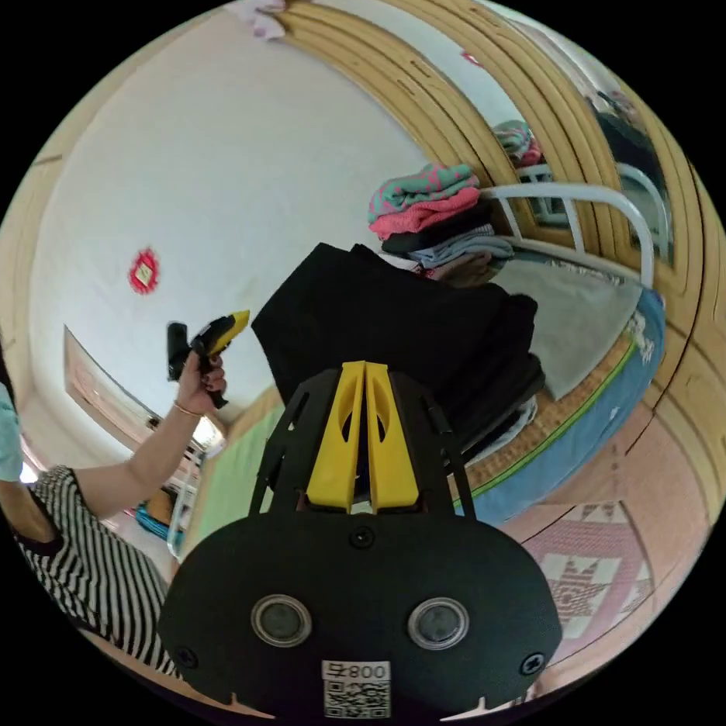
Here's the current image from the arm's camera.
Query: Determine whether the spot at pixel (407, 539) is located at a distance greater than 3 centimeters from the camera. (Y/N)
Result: Y
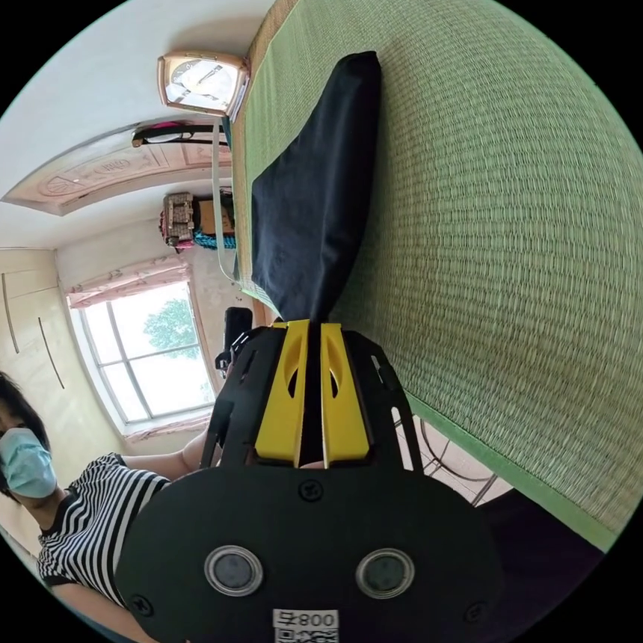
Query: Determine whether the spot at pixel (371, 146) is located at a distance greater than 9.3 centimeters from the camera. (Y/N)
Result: Y
